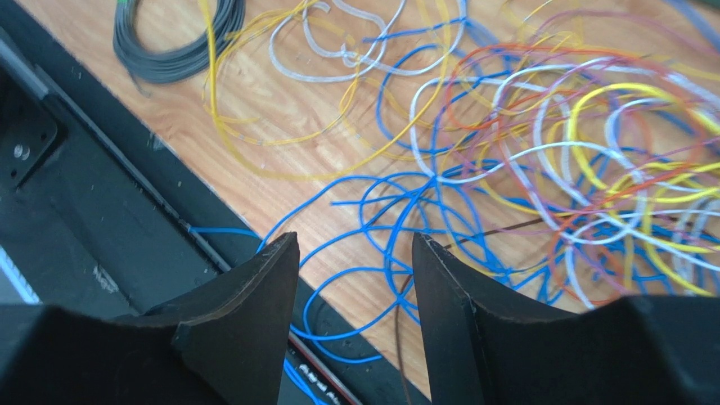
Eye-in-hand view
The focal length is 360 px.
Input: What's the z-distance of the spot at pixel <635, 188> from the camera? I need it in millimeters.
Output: 177 millimeters, roughly.
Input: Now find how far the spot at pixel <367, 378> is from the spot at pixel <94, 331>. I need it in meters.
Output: About 0.212 meters apart.
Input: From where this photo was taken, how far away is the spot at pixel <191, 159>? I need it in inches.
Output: 10.8 inches from the camera.
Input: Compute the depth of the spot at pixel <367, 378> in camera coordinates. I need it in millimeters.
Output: Looks like 225 millimeters.
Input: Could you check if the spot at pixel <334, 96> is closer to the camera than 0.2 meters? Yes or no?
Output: No
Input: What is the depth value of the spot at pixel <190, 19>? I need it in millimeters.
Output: Depth: 296 millimeters.
